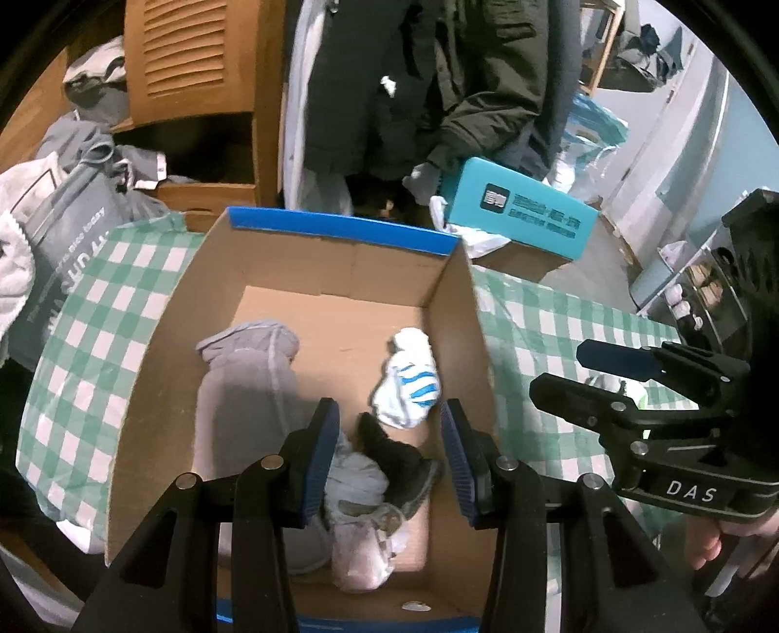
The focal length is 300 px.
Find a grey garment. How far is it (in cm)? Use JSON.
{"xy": [247, 412], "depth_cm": 19.8}
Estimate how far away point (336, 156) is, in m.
0.47
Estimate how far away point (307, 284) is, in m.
0.32
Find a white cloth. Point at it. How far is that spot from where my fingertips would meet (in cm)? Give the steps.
Where the fingertips would meet: pixel (387, 406), depth ≈ 13.1 cm
White cloth: pixel (409, 387), depth ≈ 23.7 cm
Forward = object depth - fingertip depth = 23.7 - 13.1 = 10.6 cm
Right of the fingertips ≈ 1.8 cm
Down from the fingertips ≈ 1.3 cm
Distance = sqrt(forward^2 + right^2 + down^2) = sqrt(10.6^2 + 1.8^2 + 1.3^2) = 10.8 cm
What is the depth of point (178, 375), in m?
0.19
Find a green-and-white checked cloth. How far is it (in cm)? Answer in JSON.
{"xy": [534, 326], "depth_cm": 36.8}
